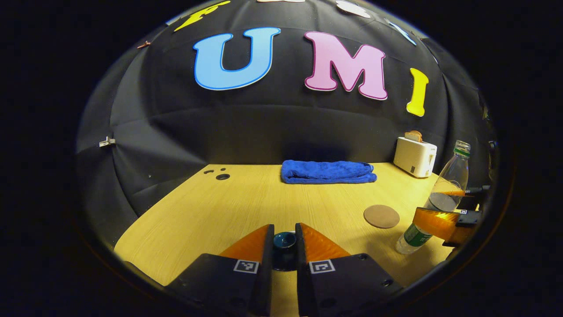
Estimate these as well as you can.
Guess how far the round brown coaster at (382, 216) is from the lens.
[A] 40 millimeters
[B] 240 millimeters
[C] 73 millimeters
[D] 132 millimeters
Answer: [B] 240 millimeters
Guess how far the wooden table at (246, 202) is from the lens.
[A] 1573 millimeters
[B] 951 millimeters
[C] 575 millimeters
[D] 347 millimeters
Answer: [D] 347 millimeters
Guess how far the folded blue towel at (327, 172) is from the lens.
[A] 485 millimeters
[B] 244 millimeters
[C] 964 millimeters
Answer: [A] 485 millimeters
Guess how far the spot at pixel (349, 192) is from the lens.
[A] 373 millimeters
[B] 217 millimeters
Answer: [A] 373 millimeters
